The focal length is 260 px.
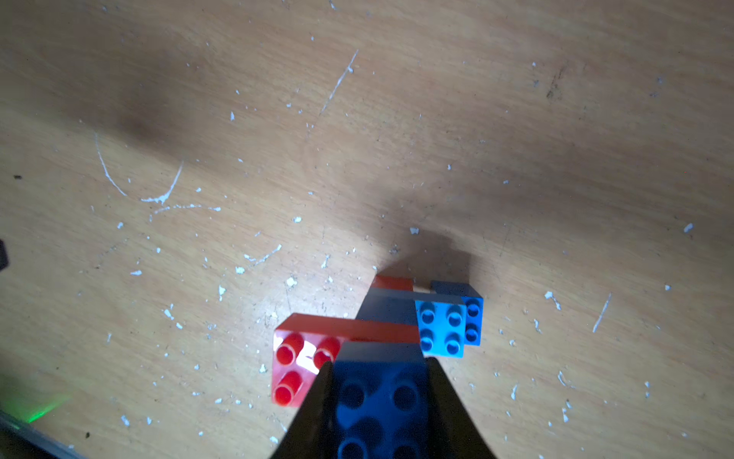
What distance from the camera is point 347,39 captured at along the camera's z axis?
0.22 m

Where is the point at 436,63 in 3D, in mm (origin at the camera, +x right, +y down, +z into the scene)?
(55, -128, 215)

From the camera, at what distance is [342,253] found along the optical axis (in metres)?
0.23

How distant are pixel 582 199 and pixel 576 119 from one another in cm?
5.9

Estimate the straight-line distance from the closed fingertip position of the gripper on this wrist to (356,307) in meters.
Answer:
0.13

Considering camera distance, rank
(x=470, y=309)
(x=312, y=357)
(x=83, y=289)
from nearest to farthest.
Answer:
(x=312, y=357)
(x=470, y=309)
(x=83, y=289)

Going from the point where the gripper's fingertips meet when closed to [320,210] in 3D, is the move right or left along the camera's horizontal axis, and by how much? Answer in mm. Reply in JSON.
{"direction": "left", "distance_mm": 45}

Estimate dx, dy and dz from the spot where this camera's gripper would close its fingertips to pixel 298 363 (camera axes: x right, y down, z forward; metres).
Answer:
(-0.030, 0.000, 0.008)

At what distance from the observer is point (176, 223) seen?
24.1cm

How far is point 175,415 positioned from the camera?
0.24 m

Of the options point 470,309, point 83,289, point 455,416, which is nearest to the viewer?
point 455,416

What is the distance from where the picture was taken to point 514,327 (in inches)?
8.29

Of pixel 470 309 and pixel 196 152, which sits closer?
pixel 470 309

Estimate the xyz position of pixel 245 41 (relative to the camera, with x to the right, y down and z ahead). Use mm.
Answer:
(-113, -157, 231)

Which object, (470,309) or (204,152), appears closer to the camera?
(470,309)

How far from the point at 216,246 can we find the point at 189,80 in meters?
0.14

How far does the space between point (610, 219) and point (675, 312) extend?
82 millimetres

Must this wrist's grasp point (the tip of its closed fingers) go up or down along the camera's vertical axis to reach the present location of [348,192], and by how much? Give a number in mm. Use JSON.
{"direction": "up", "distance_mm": 79}

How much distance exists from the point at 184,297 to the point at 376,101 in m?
0.24

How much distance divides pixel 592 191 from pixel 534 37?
4.87 inches

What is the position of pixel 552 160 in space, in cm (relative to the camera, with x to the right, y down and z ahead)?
(14.5, -5.1, 20.6)

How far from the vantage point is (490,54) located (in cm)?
21.0

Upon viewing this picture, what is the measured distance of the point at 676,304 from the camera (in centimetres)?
19.8

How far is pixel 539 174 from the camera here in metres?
0.21

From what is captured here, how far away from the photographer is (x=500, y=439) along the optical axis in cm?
21.3

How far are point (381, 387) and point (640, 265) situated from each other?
0.25m

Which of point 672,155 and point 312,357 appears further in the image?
point 672,155
